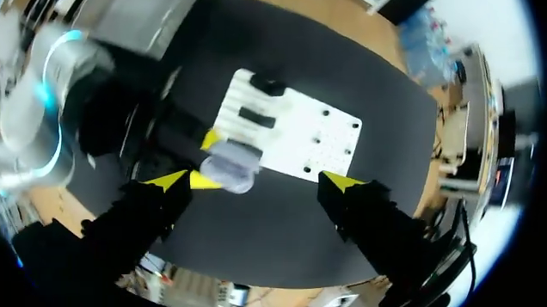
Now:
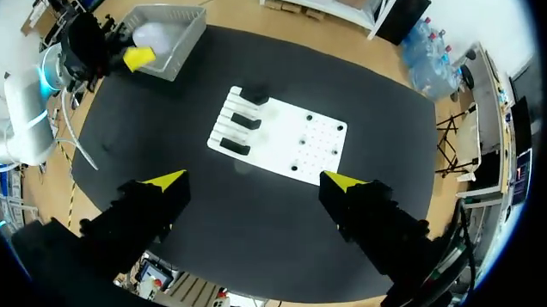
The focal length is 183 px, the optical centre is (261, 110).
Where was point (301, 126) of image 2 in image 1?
[317, 123]
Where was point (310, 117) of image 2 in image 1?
[326, 112]
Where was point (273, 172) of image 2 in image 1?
[282, 173]
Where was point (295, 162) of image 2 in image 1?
[307, 163]
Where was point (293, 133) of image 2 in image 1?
[308, 130]
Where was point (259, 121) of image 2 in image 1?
[272, 119]
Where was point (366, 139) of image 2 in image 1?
[376, 138]
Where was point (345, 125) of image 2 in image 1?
[360, 122]
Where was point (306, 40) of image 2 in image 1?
[304, 6]
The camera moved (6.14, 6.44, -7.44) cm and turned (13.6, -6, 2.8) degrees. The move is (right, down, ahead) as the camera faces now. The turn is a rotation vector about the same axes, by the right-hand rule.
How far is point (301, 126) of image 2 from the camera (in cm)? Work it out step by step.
In image 1: (317, 123)
Lens distortion: small
With the camera's turn undone = (317, 123) rotated by (-13.6, 6, -2.8) degrees = (344, 166)
Disparity in x = 344 - 301 = 43 px
Pixels from centre = 344 - 261 = 83 px
Depth = (focal length * move right - pixels from centre * move ahead) / disparity = (183 * 6.14 - 83 * (-7.44)) / 43 = (1123.62 - (-617.52)) / 43 = 1741.14 / 43 = 40.5 cm
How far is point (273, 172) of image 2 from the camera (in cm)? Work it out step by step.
In image 1: (282, 173)
Lens distortion: small
With the camera's turn undone = (282, 173) rotated by (-13.6, 6, -2.8) degrees = (310, 227)
Disparity in y = 227 - 172 = 55 px
Pixels from centre = 227 - 110 = 117 px
Depth = (focal length * move down - pixels from centre * move ahead) / disparity = (183 * 6.44 - 117 * (-7.44)) / 55 = (1178.52 - (-870.48)) / 55 = 2049 / 55 = 37.3 cm
